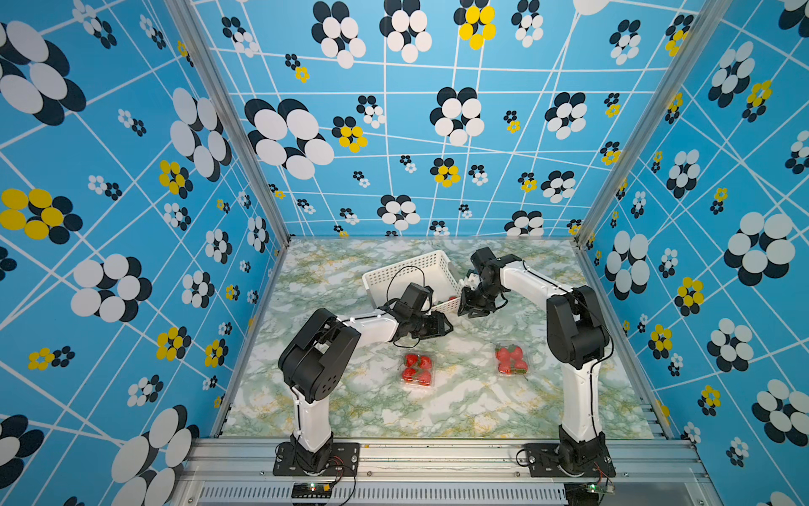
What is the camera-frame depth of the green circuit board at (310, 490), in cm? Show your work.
Actual span ≈ 9.7 cm
Opposite edges: (290, 490), (331, 490)
Span in pixels = 331 − 290 = 41 px
Focal length ≈ 310 px
Depth = focal length × actual span / span in pixels = 310 × 9.7 / 41 = 73.3 cm
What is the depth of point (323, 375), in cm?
49.0
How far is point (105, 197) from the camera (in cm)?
55.2
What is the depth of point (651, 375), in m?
0.923
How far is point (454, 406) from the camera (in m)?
0.839
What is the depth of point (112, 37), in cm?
56.1
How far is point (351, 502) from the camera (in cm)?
70.1
